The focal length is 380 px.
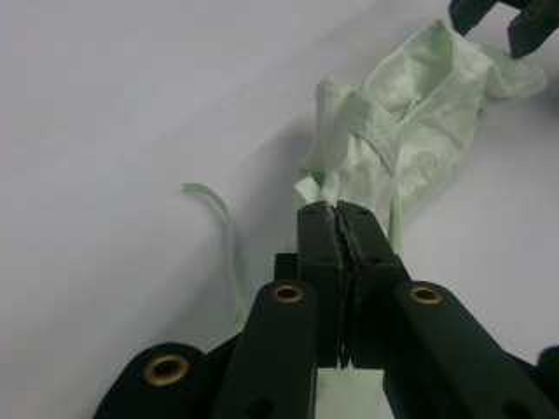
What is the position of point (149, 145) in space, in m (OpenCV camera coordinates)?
(-0.072, -0.035, 0.213)

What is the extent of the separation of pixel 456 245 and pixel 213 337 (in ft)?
0.46

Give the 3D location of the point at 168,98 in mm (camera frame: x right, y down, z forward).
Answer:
(-69, -69, 240)

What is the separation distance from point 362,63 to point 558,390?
0.960 feet

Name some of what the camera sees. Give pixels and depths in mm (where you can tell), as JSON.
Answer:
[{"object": "thin green strap", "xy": [220, 201], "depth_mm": 197}, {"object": "green cloth", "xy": [400, 131]}]

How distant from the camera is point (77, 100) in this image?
22.7cm

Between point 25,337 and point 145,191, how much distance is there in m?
0.08

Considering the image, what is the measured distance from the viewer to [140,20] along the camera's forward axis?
11.40 inches

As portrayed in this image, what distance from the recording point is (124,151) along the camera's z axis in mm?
208

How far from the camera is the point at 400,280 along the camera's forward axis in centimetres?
7.9

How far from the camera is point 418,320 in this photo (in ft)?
0.21

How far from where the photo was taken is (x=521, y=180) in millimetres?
250

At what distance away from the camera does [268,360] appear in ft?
0.19

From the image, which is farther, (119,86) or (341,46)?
(341,46)

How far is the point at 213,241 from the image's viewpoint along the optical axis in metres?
0.18

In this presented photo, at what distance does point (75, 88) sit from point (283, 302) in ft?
0.73

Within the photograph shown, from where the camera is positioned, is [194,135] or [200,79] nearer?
[194,135]

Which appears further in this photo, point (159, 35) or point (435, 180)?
point (159, 35)
